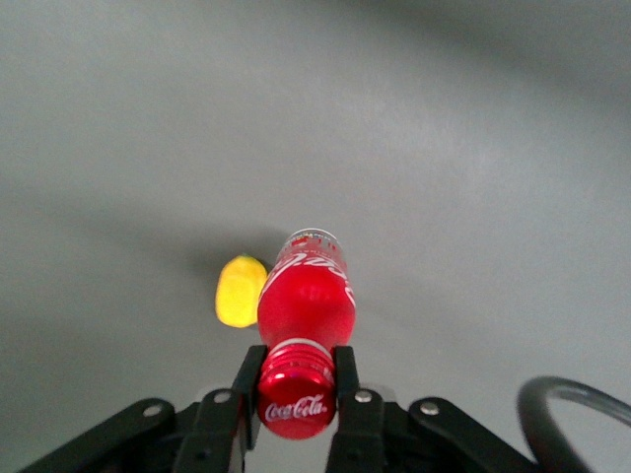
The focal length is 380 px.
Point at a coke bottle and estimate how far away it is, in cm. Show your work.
Position in the image: (306, 303)
Edges: (260, 334), (350, 334)
Size in the image = 350 - 260 = 90 px
Actual size ≈ 4.1 cm
Depth = focal length * actual size / size in the image = 380 * 4.1 / 90 = 17.3 cm
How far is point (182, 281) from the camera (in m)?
0.43
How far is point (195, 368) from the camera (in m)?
0.45
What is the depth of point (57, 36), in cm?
39.1
